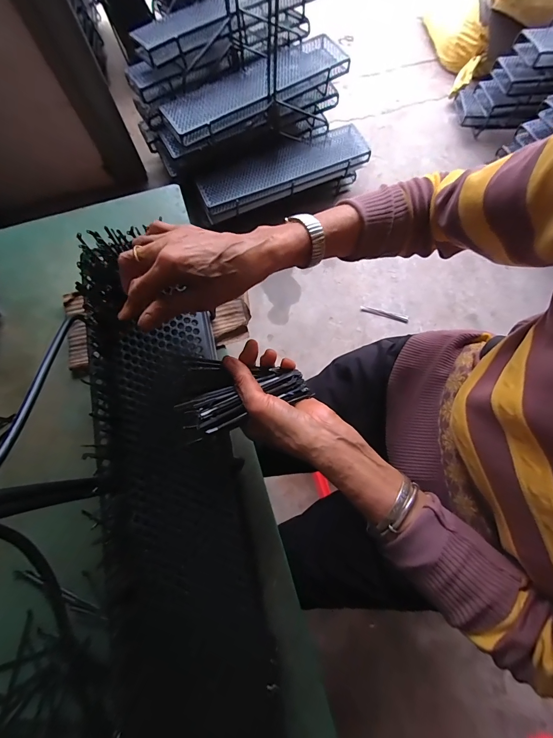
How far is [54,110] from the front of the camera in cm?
97.8

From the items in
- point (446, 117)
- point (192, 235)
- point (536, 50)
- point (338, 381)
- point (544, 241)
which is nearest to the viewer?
point (544, 241)

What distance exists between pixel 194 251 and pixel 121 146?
1.173 meters

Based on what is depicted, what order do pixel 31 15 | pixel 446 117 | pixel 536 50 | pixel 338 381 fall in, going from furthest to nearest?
pixel 446 117 → pixel 536 50 → pixel 31 15 → pixel 338 381

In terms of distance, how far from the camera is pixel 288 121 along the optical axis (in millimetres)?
1077

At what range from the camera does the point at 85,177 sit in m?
1.160

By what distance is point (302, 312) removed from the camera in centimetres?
112.8

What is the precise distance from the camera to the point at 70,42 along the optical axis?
0.843 m

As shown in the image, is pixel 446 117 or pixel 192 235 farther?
pixel 446 117

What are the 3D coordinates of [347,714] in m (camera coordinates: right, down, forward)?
(0.170, 0.819, 0.761)

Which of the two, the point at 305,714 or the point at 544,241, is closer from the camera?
the point at 544,241

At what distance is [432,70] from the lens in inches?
57.14

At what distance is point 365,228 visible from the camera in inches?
12.73

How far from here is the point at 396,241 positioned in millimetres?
350

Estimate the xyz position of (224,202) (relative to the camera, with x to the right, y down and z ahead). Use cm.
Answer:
(-16.9, -53.9, 103.8)

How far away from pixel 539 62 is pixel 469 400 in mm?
1453

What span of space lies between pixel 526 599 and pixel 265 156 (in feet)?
4.238

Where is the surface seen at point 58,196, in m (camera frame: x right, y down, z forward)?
(-0.800, -0.635, 1.179)

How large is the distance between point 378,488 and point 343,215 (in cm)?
25.6

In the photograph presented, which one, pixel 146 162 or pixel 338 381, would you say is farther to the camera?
pixel 146 162

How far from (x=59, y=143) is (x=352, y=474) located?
1380 mm

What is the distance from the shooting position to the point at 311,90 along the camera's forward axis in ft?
3.454

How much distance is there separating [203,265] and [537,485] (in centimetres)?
30.3
